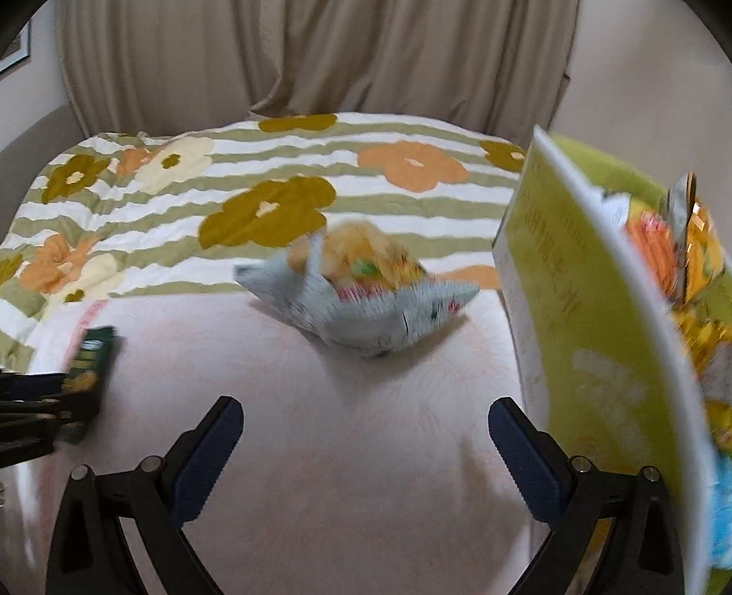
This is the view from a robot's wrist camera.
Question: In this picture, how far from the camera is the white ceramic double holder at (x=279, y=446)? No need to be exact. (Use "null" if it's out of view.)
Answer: null

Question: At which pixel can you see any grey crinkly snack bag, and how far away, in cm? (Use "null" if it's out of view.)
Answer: (x=363, y=305), 16 centimetres

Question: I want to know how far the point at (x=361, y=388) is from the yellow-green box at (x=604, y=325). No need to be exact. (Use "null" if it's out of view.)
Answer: 13 centimetres

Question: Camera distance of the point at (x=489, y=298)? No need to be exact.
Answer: 22 centimetres

